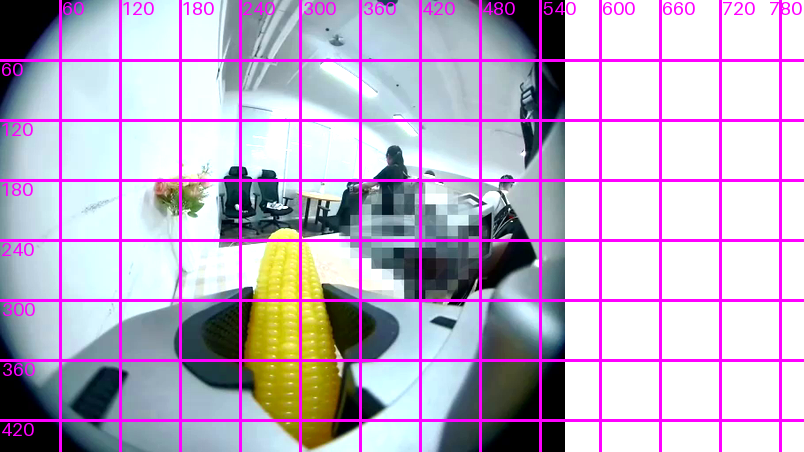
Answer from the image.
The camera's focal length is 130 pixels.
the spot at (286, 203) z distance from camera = 2.8 metres
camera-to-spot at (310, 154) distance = 2.9 metres
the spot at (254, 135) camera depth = 2.3 metres
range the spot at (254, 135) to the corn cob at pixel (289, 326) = 3.0 metres
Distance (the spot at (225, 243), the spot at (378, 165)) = 5.2 metres
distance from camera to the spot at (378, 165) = 3.8 metres
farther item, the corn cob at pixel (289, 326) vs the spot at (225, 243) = the spot at (225, 243)
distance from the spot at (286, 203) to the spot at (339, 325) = 2.8 metres
